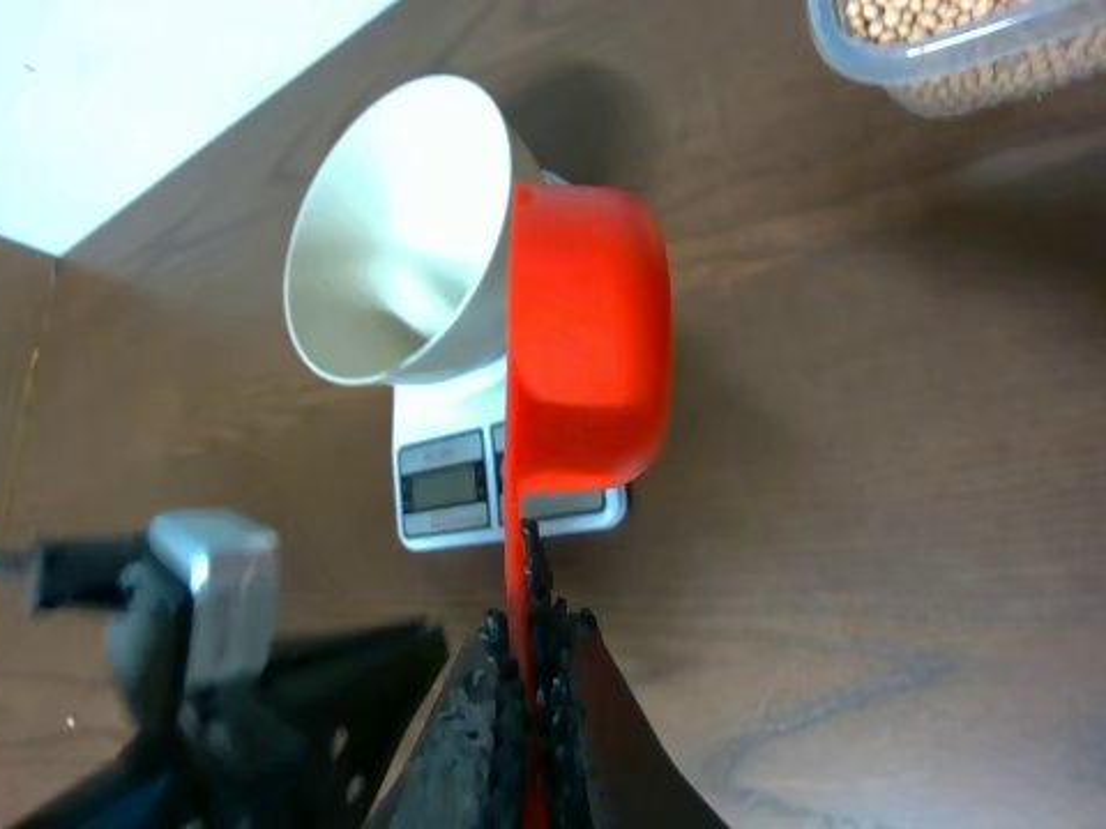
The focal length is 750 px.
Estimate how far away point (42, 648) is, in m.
0.76
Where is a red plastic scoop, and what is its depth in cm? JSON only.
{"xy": [588, 254], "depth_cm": 9.9}
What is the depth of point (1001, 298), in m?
0.29
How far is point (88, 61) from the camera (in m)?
0.69
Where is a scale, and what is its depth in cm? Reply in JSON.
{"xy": [450, 413], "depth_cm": 43.8}
